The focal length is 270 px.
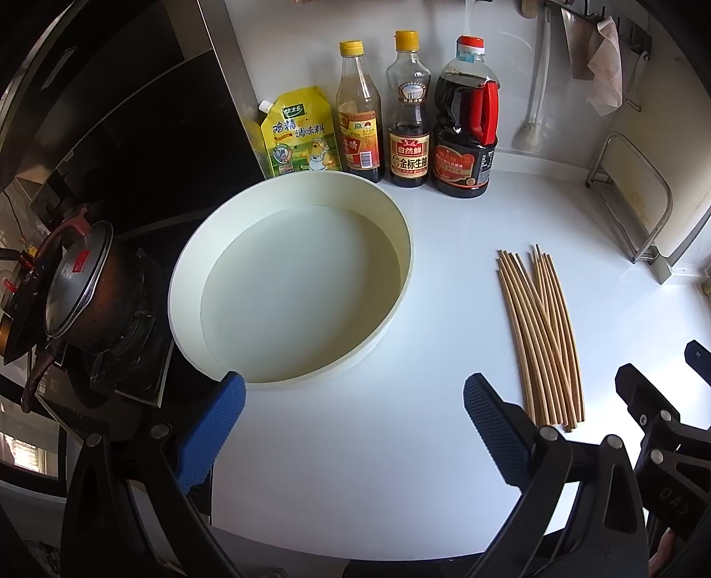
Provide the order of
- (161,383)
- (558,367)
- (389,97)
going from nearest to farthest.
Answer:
(558,367) < (161,383) < (389,97)

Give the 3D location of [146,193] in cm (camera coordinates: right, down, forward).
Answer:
(-42.4, -21.4, 40.5)

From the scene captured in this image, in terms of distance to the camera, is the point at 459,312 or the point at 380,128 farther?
the point at 380,128

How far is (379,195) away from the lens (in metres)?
0.310

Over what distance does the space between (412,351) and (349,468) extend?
0.140 meters

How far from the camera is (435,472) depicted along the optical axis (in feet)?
0.716

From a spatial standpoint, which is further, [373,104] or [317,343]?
[373,104]

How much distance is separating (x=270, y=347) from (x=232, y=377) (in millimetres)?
191

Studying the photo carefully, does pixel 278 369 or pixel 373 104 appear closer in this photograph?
pixel 278 369

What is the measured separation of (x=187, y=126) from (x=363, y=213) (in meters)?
0.316

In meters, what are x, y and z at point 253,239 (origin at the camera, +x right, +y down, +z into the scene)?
(-0.145, -0.085, 0.368)

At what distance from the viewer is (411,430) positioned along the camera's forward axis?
9.60 inches

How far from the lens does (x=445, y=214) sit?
0.384 metres

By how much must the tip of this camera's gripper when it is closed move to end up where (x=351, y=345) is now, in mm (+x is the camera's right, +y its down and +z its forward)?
(-3, 13, 142)

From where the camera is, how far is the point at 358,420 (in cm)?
25.6

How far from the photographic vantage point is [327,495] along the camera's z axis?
218mm

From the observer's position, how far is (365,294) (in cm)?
30.1

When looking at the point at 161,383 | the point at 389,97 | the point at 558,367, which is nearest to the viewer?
the point at 558,367

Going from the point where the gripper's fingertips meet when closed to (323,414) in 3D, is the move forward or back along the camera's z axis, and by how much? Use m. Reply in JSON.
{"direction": "forward", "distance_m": 0.132}

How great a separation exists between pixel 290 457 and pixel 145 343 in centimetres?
25.9

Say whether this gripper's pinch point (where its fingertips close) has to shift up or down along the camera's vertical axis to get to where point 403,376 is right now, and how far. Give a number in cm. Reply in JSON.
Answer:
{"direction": "down", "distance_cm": 4.7}

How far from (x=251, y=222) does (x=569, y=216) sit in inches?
21.31

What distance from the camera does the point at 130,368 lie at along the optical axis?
12.12 inches

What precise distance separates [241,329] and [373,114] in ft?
1.102

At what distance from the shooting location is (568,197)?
0.383m

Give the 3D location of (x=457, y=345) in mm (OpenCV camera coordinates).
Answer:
(113, 52, 282)

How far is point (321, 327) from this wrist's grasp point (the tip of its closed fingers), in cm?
16.1
